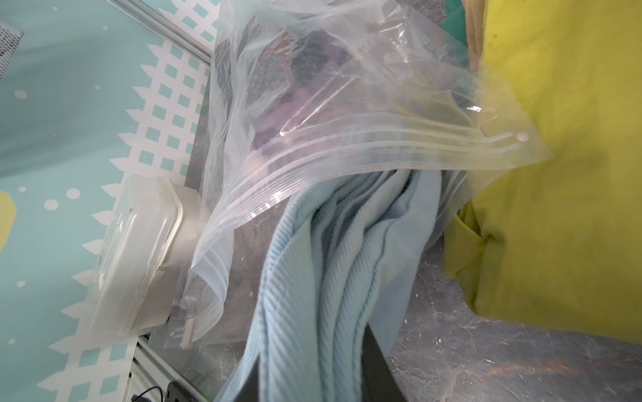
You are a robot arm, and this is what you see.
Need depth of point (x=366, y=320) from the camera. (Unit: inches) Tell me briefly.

Roughly 3.2 inches from the viewpoint.

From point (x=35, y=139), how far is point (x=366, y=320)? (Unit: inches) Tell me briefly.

approx 28.0 inches

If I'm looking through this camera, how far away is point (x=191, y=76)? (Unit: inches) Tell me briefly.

Close to 28.1 inches.

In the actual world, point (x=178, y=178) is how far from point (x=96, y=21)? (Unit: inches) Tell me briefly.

My estimate is 14.8 inches.

